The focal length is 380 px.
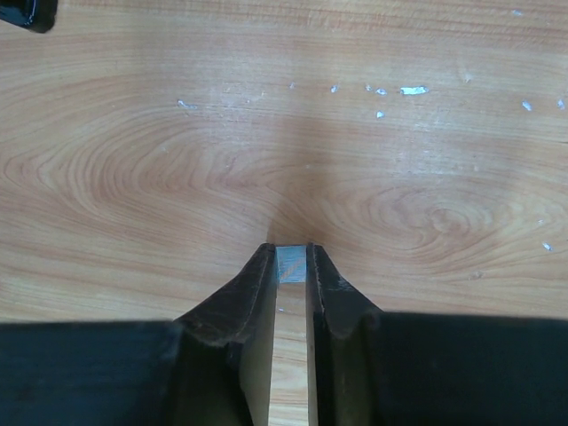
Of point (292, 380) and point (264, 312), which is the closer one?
point (264, 312)

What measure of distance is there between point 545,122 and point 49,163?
0.183m

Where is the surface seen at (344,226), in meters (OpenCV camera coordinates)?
(0.023, 0.005, 0.146)

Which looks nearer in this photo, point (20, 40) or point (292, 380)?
point (20, 40)

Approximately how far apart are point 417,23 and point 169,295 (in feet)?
0.460

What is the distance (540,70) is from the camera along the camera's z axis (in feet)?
0.400

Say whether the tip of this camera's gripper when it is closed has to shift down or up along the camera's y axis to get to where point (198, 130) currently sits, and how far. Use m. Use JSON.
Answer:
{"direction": "up", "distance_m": 0.047}

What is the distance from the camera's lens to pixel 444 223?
0.142 meters

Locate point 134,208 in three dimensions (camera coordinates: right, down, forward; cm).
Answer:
(-6.0, -0.2, 15.2)

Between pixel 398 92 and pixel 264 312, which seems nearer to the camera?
pixel 264 312

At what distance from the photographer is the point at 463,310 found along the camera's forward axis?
15.4cm

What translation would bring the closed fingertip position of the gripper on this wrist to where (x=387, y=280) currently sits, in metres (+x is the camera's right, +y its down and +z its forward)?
(0.045, 0.010, 0.003)

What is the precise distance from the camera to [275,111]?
13.4 cm

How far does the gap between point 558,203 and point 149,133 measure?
0.152 meters

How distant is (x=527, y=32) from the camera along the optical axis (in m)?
0.119

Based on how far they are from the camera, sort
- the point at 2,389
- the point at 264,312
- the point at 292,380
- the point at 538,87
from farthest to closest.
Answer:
the point at 292,380 → the point at 538,87 → the point at 264,312 → the point at 2,389

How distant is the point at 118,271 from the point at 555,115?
176 mm

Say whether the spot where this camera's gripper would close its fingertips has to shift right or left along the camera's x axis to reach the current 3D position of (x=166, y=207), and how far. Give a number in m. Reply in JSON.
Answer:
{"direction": "left", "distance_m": 0.043}

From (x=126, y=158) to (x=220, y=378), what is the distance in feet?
0.381

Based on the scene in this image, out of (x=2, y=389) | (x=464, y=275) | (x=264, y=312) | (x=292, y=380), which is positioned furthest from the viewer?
(x=292, y=380)

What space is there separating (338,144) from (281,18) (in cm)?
4.6

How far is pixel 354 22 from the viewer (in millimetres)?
122

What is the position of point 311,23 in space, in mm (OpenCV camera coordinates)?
(9, -62, 124)

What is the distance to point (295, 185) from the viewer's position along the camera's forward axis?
0.143m

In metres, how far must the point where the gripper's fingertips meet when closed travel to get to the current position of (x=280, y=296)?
0.021

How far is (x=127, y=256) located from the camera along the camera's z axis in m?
0.160

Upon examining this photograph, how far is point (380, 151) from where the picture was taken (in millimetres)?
136
